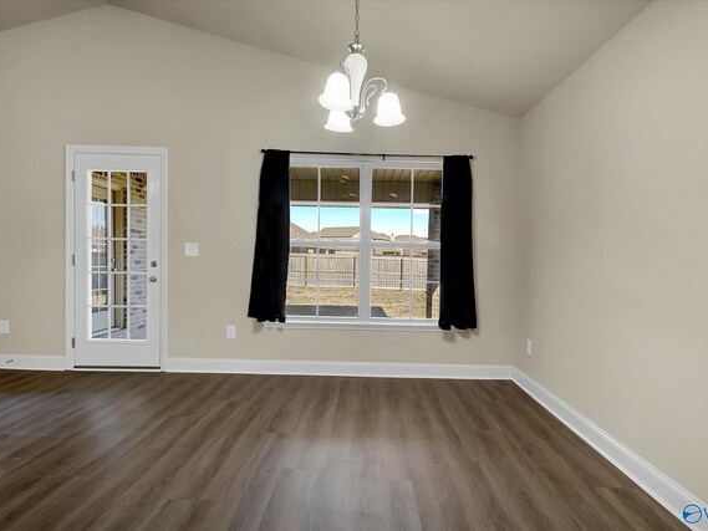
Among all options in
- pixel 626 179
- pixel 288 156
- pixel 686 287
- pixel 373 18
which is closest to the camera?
pixel 686 287

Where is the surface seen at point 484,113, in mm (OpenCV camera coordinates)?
(1267, -1471, 3567)

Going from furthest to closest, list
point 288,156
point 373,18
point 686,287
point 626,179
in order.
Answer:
1. point 288,156
2. point 373,18
3. point 626,179
4. point 686,287

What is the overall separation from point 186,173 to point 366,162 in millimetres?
1760

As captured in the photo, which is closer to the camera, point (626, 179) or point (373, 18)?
point (626, 179)

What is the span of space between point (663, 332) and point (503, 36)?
205 cm

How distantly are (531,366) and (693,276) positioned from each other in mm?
1785

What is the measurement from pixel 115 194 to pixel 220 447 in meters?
2.78

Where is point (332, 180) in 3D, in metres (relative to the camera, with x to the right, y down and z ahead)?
(-0.21, -0.86, 3.75)

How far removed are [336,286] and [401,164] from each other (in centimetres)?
137

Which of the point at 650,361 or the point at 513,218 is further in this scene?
the point at 513,218

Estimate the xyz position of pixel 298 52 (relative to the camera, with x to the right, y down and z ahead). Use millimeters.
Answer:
(-525, -1995, 3480)

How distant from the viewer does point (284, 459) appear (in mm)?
2113

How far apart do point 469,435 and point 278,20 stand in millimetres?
3488

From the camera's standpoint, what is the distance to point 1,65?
142 inches

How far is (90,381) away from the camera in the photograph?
3384 mm

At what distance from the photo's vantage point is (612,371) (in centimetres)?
220

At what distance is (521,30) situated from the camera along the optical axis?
2.36 meters

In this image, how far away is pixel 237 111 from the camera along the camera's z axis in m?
3.62

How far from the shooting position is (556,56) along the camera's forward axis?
2516mm

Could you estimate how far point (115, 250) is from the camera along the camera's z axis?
3.69 meters

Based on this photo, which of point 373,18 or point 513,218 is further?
point 513,218

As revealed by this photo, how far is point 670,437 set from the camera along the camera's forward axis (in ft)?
5.84
